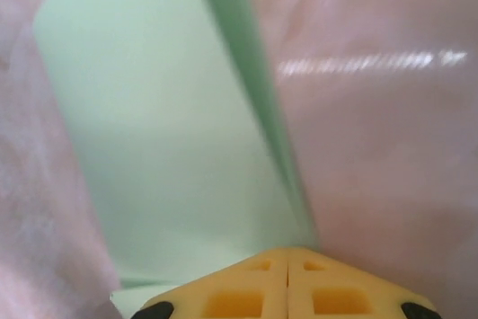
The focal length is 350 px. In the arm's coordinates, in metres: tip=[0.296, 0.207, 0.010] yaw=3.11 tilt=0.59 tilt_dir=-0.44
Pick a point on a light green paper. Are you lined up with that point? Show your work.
Light green paper: at (190, 197)
Spot straight below the gripper: (294, 261)
Gap right in the image ≈ -0.036 m
Gap up in the image ≈ 0.011 m
Image right, in the arm's axes = (cos(yaw), sin(yaw)) = (cos(3.11), sin(3.11)) = (-1.000, 0.032)
Image up, in the arm's axes = (-sin(yaw), cos(yaw)) = (-0.032, -1.000)
Move = gap right × image right + gap up × image up = -0.036 × (-1.000, 0.032) + 0.011 × (-0.032, -1.000) = (0.036, -0.012) m
Goal = tip + move = (0.296, 0.207) + (0.036, -0.012) = (0.332, 0.195) m
Length of the move = √(0.036² + (-0.012)²) = 0.038 m
Lined up (within 0.02 m)? 0.038 ≥ 0.02, so no
